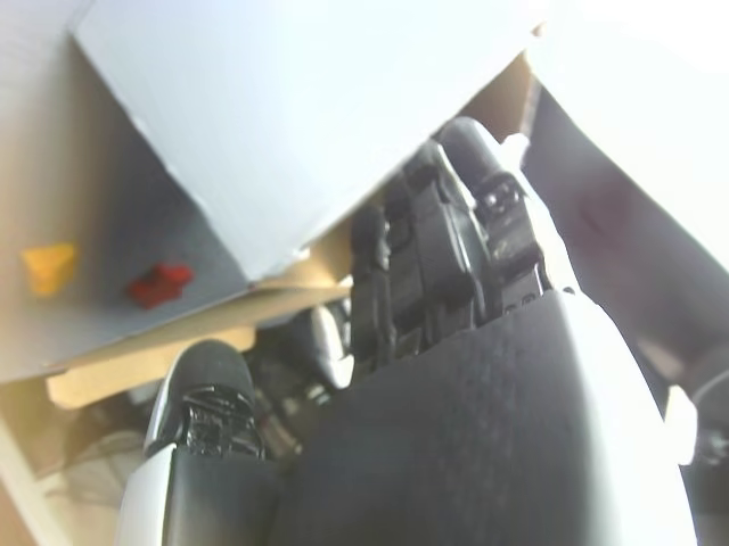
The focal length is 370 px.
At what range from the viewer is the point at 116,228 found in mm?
301

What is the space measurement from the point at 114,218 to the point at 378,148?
0.268 m

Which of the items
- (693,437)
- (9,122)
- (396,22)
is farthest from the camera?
(693,437)

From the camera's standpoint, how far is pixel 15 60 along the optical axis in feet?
0.556

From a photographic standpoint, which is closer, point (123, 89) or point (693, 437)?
point (123, 89)

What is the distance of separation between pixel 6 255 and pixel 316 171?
0.266 metres

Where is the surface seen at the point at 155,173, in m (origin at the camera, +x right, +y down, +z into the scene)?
(-0.176, -0.088, 0.281)

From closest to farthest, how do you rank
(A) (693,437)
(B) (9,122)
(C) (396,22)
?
(C) (396,22), (B) (9,122), (A) (693,437)

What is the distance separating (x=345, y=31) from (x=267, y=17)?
34 mm

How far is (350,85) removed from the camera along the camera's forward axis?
0.429ft

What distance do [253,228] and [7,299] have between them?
0.933ft

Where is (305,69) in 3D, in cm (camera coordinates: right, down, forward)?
(-3.0, -8.0, 13.5)

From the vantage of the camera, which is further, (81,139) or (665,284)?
(665,284)

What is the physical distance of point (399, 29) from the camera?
0.126m

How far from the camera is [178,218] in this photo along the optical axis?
0.339 metres

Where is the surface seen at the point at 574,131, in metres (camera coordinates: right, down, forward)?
(0.210, -0.181, 0.426)

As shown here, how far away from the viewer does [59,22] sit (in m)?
0.169

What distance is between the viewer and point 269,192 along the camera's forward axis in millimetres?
141

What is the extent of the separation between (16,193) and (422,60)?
0.259 meters

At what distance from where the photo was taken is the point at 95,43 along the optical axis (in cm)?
16.7

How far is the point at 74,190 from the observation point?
0.812 ft

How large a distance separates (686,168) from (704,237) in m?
0.077

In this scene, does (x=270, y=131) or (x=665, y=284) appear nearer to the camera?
(x=270, y=131)
